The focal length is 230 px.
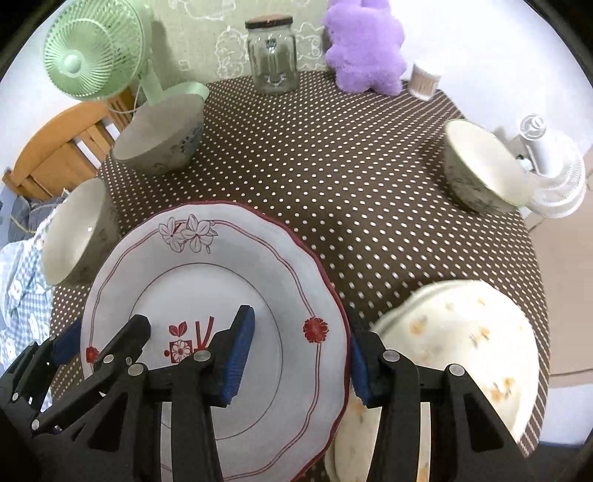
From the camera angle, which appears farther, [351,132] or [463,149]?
[351,132]

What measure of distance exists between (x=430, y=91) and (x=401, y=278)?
1.201 feet

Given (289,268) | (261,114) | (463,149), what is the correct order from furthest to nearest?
(261,114) → (463,149) → (289,268)

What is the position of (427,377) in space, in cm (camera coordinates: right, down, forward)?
(4.9, 4.6, 6.5)

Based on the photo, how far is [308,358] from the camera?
9.5cm

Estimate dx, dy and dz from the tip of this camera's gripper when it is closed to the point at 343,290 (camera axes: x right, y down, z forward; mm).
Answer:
(38, -6, 53)

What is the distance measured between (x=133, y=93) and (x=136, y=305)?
53.3cm

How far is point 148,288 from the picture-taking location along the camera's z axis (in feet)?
0.427

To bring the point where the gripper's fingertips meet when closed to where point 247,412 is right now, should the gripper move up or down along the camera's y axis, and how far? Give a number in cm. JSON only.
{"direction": "down", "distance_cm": 4.7}

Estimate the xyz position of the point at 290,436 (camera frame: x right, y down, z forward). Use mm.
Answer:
(-2, 83, 80)

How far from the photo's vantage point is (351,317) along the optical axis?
99 mm

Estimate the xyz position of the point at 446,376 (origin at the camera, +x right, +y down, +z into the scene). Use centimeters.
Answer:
(5.5, 4.5, 6.1)

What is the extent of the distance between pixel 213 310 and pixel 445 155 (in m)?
0.247

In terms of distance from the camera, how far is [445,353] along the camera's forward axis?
120 mm

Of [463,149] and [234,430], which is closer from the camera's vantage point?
[234,430]

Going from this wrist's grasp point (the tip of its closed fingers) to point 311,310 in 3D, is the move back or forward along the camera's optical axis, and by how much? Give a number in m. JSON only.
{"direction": "back", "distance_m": 0.029}

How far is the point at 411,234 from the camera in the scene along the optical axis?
7.87 inches

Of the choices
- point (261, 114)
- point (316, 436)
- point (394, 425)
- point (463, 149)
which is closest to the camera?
point (394, 425)

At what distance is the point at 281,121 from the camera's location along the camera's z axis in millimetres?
274

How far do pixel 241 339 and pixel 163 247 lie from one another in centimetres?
8.3

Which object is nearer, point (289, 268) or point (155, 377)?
point (155, 377)

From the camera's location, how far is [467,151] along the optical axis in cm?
19.5

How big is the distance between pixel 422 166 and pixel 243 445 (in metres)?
0.312

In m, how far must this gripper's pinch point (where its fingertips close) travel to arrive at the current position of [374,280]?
0.087

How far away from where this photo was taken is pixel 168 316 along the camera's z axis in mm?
126

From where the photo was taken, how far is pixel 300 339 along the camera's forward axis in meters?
0.100

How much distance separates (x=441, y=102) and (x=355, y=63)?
8.07 inches
